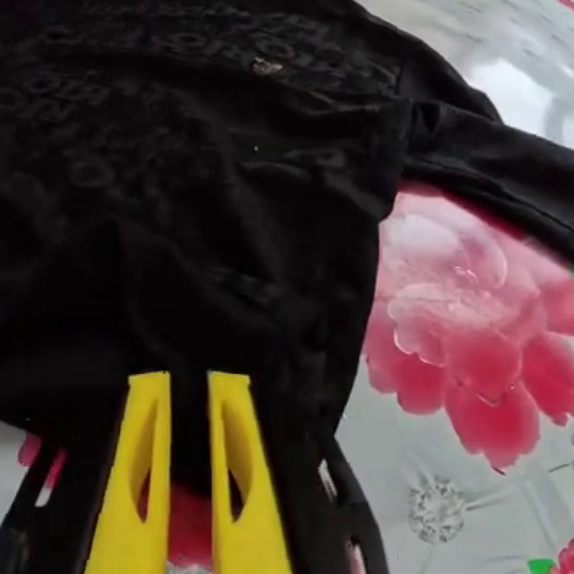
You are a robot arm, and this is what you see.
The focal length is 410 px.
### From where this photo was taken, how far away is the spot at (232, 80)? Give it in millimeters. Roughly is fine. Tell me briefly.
The spot at (232, 80) sits 337 mm from the camera.

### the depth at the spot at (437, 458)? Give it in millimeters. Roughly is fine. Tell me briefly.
The camera sees the spot at (437, 458) at a depth of 215 mm.

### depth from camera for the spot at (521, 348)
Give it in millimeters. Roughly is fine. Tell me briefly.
The spot at (521, 348) has a depth from the camera of 266 mm.

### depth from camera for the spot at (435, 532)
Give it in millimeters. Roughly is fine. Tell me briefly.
From the viewpoint of this photo, the spot at (435, 532) is 194 mm away.

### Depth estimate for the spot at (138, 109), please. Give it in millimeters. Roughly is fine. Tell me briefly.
The distance from the camera to the spot at (138, 109) is 309 mm.

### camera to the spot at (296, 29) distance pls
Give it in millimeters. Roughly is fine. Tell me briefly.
The distance between the lens and the spot at (296, 29) is 418 mm.

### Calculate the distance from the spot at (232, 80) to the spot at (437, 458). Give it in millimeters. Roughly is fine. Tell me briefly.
The 3D distance between the spot at (232, 80) and the spot at (437, 458) comes to 322 mm.

